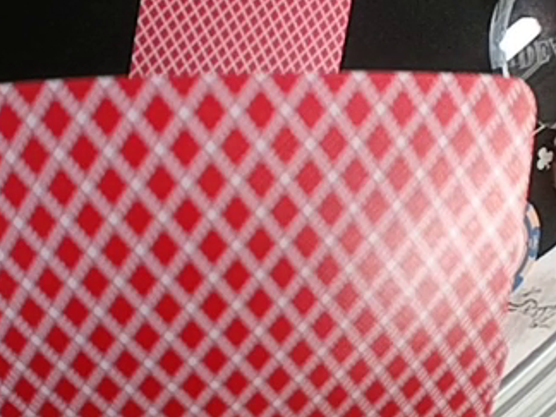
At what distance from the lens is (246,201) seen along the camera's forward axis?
0.048m

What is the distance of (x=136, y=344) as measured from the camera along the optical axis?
4.9 cm

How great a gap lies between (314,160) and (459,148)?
14mm

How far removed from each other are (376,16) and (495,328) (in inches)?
5.51

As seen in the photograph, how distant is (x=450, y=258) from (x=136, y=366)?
0.100 feet

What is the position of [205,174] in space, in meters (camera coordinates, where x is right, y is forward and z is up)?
(-0.006, 0.047, 0.003)

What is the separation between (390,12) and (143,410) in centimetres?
15.8

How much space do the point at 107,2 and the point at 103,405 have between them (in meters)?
0.133

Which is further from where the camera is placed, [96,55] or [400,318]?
[96,55]

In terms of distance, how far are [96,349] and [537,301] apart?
229 mm

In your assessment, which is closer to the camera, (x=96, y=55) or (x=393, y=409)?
(x=393, y=409)

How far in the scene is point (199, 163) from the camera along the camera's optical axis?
4.6cm

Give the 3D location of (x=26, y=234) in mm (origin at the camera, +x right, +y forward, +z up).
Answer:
(-21, 44, -2)

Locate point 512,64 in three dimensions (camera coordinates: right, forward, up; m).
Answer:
(0.084, 0.191, 0.050)

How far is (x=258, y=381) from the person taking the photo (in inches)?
2.05

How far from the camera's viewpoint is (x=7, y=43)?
0.488 feet

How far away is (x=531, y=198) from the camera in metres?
0.213

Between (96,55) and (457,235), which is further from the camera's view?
(96,55)

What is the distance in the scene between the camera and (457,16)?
18.3 cm

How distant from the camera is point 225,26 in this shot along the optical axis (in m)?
0.164

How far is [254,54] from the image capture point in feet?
0.555
